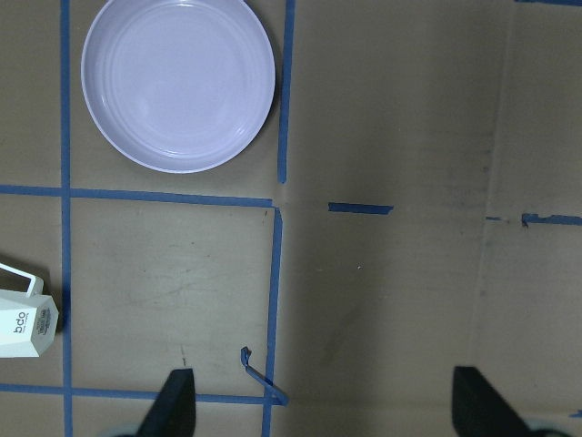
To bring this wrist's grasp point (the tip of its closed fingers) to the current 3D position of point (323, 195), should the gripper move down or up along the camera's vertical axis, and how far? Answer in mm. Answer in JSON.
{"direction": "up", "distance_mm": 84}

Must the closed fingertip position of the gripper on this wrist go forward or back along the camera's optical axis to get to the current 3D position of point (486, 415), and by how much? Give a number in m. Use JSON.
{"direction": "back", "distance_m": 0.040}

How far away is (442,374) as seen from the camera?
50.9 centimetres

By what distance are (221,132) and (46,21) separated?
21.9 centimetres

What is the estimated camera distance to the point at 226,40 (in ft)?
1.470

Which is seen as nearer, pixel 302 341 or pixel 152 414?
pixel 152 414

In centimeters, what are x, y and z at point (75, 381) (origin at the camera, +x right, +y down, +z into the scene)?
(-26.3, 19.7, 50.3)

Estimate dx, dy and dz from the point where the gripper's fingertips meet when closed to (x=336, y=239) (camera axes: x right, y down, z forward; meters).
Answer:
(0.036, -0.033, 0.324)

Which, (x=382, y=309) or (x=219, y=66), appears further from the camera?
(x=382, y=309)

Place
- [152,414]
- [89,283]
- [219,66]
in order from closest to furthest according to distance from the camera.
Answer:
[152,414], [219,66], [89,283]

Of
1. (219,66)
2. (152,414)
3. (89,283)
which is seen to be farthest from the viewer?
(89,283)

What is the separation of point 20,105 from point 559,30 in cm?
59.6

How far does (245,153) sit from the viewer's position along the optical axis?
0.468 meters

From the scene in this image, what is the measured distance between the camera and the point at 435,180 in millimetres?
477

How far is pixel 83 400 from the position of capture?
0.506 metres

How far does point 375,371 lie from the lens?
0.507 metres

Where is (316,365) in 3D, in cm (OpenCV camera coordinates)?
(2.6, 17.7, 50.5)

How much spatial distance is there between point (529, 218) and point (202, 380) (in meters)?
0.429

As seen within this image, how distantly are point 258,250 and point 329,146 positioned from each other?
0.471ft

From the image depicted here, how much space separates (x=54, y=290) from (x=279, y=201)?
0.924ft

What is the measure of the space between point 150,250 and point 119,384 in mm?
170

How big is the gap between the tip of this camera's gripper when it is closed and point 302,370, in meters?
0.367

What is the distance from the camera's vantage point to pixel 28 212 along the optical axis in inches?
18.66

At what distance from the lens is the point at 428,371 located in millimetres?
508

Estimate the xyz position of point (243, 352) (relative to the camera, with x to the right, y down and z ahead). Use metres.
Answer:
(-0.061, 0.160, 0.499)

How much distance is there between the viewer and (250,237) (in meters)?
0.482

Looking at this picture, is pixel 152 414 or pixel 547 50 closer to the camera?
pixel 152 414
